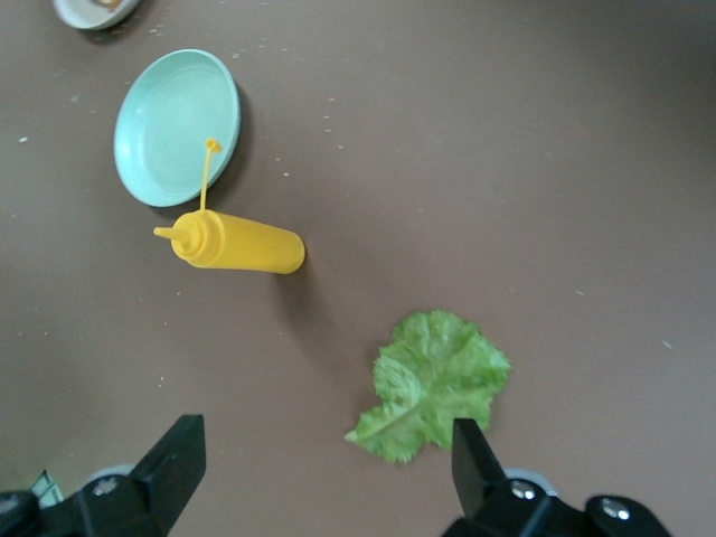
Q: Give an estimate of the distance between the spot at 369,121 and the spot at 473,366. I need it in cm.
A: Roughly 26.7 cm in a straight line.
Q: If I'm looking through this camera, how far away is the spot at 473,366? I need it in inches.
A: The depth is 14.9 in.
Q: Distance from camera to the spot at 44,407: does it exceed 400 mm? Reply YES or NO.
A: YES
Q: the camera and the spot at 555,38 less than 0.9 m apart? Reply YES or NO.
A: YES
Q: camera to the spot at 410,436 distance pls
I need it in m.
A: It's about 0.401 m away.
